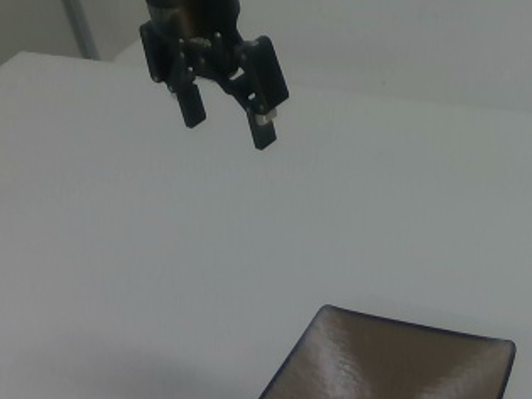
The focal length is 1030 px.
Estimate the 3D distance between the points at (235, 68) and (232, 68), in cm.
0.5
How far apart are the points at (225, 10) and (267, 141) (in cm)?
12.0
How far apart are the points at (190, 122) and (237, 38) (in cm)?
12.6
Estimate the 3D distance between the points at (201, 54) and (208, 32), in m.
0.029
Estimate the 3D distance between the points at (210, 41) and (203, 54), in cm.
1.4
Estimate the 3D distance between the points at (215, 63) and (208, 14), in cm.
4.9
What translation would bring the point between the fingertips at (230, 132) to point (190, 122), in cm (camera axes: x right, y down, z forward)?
-4.0, -1.0, 1.8
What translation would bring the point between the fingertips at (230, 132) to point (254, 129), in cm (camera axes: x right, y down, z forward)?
2.6, -0.2, -4.7
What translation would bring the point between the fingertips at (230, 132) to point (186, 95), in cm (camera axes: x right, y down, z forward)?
-4.1, -3.4, 0.8
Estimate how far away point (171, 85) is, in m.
0.925
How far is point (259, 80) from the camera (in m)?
0.838
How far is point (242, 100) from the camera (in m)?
0.866
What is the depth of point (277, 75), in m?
0.853
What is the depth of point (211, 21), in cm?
83.2
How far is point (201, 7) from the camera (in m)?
0.823
